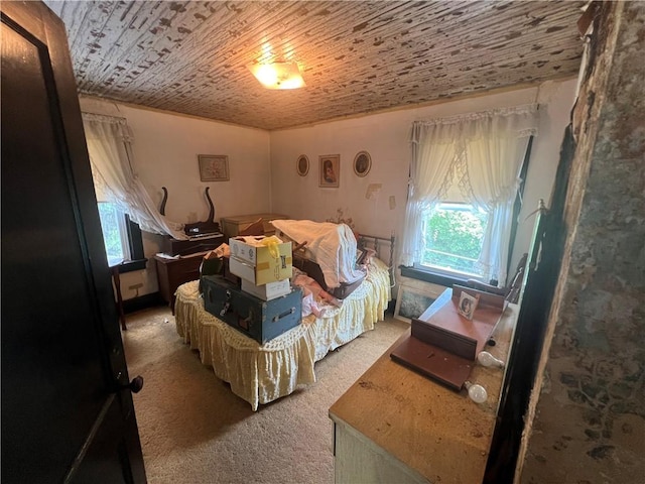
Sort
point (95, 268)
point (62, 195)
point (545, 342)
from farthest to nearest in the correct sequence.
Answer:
point (95, 268)
point (62, 195)
point (545, 342)

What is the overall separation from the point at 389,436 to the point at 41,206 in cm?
111

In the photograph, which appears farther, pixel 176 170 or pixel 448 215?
pixel 176 170

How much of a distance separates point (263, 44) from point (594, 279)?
182 cm

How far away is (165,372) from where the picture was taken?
2229mm

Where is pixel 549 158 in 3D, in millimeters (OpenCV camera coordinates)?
(1861, -681, 2139)

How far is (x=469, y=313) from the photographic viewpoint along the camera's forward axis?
142 cm

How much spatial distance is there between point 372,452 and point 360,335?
201cm

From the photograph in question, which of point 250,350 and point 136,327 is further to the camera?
point 136,327

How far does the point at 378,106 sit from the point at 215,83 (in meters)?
1.66

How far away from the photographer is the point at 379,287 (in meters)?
2.86

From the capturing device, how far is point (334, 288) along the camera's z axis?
225 cm

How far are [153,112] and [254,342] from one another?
2.91 m

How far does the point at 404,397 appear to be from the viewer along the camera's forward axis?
0.98m

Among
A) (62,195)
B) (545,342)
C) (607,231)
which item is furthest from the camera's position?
(62,195)

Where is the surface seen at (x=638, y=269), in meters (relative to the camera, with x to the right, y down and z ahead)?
(0.44, 0.04, 0.36)

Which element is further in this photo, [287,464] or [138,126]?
[138,126]

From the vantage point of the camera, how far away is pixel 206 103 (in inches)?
110

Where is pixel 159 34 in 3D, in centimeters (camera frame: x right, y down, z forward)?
(-90, -115, 145)

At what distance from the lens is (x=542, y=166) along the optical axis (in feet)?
7.14

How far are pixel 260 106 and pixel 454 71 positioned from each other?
1.92m

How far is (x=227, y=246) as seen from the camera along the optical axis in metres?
2.41

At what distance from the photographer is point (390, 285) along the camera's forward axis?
3.13m
